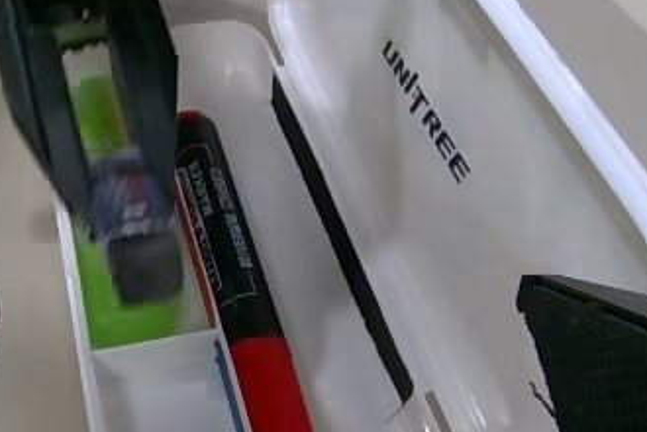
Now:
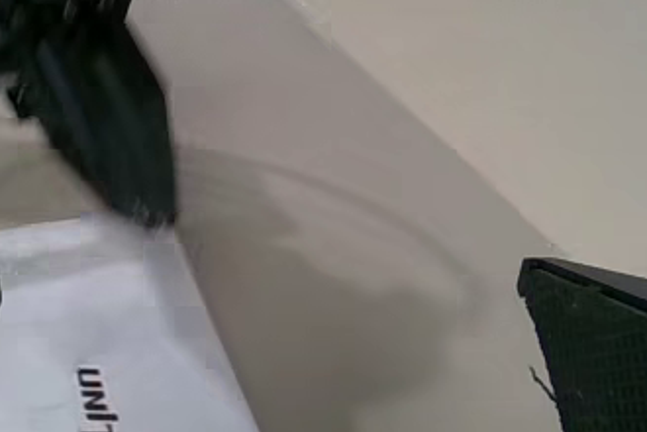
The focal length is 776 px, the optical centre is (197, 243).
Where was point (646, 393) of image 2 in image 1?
on the gripper
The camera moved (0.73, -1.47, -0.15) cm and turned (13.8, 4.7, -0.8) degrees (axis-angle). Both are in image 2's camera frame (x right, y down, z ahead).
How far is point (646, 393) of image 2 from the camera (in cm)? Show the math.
Match in image 1: it moves with the camera, so can't triangulate
Depth by eye ≈ 7.6 cm
